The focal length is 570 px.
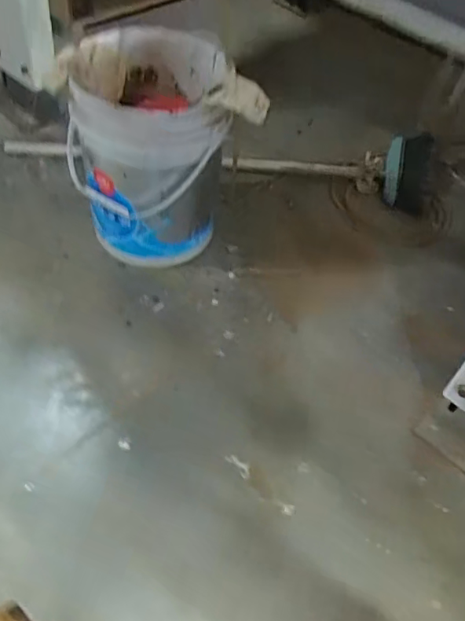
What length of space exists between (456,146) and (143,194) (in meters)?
0.89

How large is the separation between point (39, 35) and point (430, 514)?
1.30m

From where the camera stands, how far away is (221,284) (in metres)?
1.16

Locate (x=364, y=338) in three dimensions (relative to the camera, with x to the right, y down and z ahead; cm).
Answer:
(26.1, 5.5, 112.4)

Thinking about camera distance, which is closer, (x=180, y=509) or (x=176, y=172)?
(x=180, y=509)

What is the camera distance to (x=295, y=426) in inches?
38.70

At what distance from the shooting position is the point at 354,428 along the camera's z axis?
99.9 cm

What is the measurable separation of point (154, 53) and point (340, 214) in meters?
0.58

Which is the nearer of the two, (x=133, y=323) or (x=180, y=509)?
(x=180, y=509)

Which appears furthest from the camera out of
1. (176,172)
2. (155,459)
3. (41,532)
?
(176,172)

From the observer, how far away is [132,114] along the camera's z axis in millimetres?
927

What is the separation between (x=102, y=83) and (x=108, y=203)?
0.24 m

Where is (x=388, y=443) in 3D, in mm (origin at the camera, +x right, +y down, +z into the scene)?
(269, 230, 978)

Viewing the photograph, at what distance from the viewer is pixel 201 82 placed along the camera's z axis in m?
1.16

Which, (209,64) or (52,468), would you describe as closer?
(52,468)

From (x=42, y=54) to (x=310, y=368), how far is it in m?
0.99

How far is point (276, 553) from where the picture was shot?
83.1 centimetres

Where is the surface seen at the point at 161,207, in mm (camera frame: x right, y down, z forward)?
(-138, -200, 1094)

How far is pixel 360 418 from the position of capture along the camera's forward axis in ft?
3.33

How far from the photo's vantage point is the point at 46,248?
45.31 inches

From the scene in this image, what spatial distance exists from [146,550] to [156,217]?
1.988 feet

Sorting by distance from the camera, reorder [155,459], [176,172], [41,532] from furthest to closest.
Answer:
[176,172] → [155,459] → [41,532]

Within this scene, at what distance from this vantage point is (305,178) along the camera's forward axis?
1.39 m
